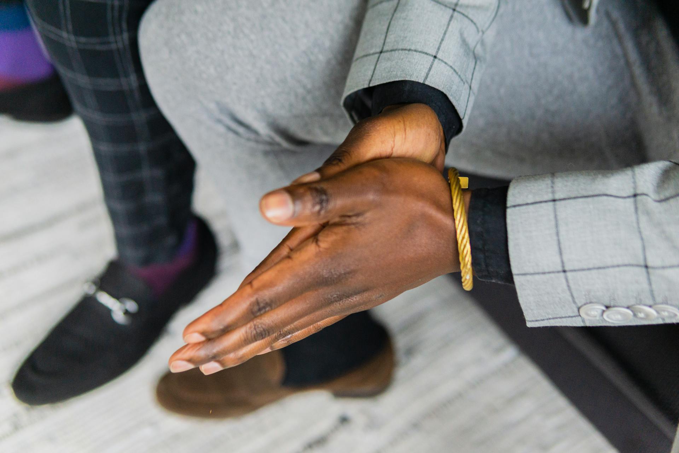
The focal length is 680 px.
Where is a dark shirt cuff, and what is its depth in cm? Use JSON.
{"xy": [414, 96], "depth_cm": 48.0}
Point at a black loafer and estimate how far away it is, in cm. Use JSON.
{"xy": [107, 329], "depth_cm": 72.6}
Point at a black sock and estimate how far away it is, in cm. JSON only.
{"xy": [334, 350], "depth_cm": 70.5}
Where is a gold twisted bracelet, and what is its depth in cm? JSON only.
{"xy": [462, 227], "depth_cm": 43.2}
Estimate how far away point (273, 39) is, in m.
0.534
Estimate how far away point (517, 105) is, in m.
0.561
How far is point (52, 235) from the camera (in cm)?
85.0
